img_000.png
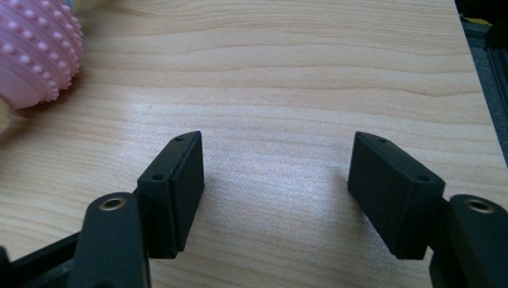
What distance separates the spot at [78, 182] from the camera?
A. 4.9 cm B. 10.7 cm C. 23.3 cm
B

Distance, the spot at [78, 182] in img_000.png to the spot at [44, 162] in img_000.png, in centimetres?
1.9 cm

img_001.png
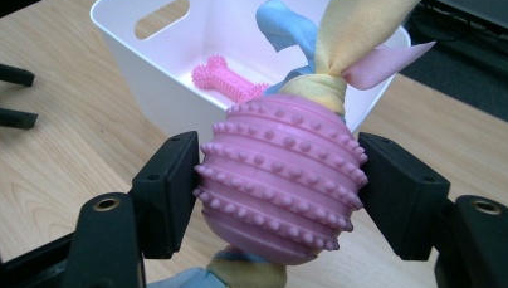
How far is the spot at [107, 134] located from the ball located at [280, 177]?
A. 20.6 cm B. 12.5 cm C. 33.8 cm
C

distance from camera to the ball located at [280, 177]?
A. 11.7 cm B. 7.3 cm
B

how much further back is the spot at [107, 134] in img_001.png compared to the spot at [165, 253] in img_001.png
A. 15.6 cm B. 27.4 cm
B

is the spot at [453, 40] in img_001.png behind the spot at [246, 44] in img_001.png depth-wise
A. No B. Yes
B

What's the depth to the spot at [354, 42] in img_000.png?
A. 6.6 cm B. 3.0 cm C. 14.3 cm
C

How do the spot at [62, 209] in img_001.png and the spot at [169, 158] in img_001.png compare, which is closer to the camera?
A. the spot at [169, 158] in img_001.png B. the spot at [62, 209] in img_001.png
A

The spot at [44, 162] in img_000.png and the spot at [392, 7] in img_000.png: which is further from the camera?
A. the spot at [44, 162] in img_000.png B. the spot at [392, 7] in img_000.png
B

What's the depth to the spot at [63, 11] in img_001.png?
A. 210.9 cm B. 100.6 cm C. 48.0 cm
C

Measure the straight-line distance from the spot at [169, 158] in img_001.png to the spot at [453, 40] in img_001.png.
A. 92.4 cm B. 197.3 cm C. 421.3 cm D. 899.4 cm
B

